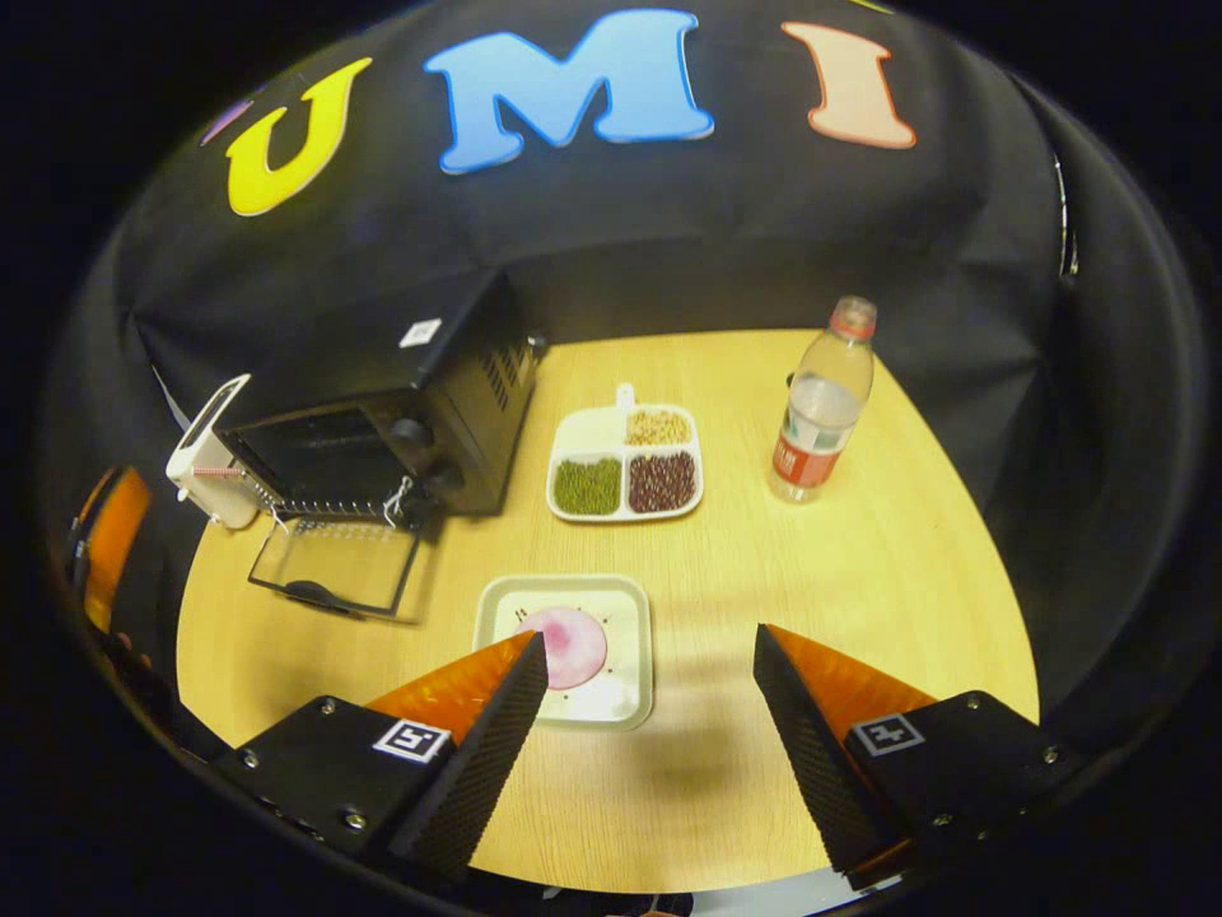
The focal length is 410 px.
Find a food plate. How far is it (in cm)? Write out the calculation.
Location: (593, 431)
Endpoints: (551, 452), (700, 452)
Size in pixels = 700 - 551 = 149 px
Actual size ≈ 15.9 cm
Depth = focal length × actual size / size in pixels = 410 × 15.9 / 149 = 43.8 cm
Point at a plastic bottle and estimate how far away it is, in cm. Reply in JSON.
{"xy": [830, 383], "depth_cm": 26.7}
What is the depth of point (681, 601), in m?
0.325
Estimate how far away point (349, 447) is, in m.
0.411
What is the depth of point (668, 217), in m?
0.404
